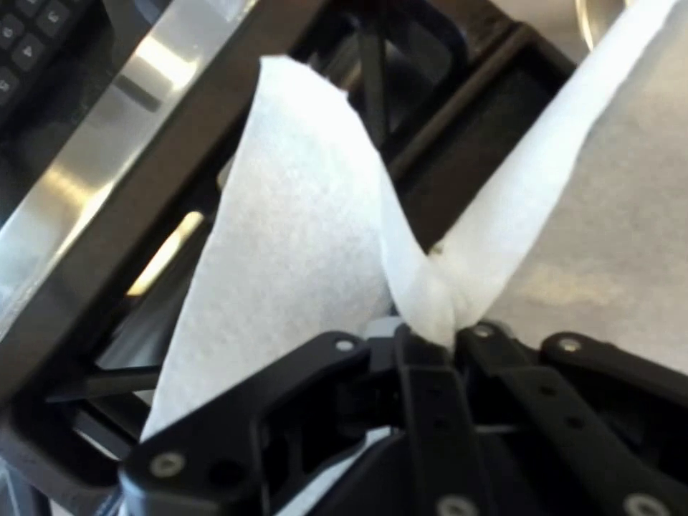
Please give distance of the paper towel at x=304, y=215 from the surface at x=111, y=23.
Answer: 0.140 metres.
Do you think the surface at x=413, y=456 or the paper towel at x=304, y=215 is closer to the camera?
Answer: The surface at x=413, y=456.
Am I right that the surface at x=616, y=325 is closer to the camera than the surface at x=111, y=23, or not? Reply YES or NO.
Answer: YES.
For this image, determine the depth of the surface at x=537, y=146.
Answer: 0.155 metres.
